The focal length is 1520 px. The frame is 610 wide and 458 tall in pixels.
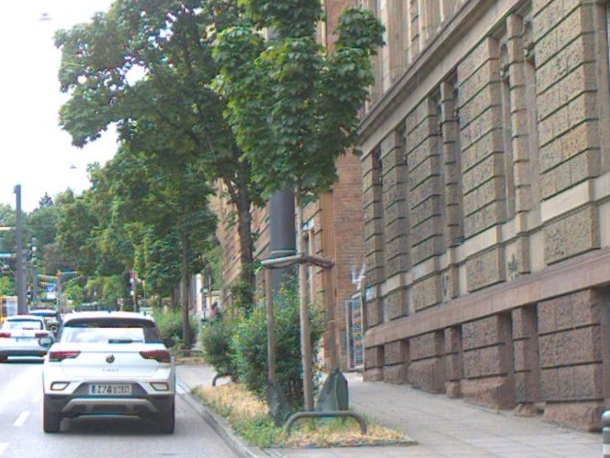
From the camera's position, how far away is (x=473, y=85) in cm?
2206

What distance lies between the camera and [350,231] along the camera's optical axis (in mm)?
35514

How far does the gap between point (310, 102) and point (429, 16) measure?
7.24m

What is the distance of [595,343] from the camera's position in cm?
1685

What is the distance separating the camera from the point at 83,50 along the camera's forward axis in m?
26.8

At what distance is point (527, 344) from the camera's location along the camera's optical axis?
19.4 m

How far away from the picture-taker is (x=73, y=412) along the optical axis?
62.3 ft

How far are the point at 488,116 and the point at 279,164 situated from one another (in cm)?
448

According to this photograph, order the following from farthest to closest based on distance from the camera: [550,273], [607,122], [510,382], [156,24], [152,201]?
1. [152,201]
2. [156,24]
3. [510,382]
4. [550,273]
5. [607,122]

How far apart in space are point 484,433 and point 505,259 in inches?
167

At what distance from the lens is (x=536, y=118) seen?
1983 cm

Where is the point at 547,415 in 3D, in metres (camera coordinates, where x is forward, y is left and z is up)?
(18.53, -2.89, -2.13)

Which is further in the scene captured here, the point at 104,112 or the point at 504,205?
the point at 104,112

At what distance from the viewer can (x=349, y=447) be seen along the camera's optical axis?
15.9 meters

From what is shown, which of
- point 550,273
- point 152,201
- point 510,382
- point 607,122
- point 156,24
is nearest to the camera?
point 607,122

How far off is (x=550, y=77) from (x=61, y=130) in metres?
10.4

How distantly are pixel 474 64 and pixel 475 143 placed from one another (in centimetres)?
107

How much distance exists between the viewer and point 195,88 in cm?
2631

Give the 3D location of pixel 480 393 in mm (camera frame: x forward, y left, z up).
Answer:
(21620, -2451, -2206)

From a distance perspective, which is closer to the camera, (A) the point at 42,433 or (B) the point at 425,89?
(A) the point at 42,433

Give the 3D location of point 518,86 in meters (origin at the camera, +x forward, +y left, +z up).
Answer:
(19.91, -2.69, 1.72)

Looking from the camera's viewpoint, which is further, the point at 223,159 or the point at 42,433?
the point at 223,159

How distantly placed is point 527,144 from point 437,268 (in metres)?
5.17
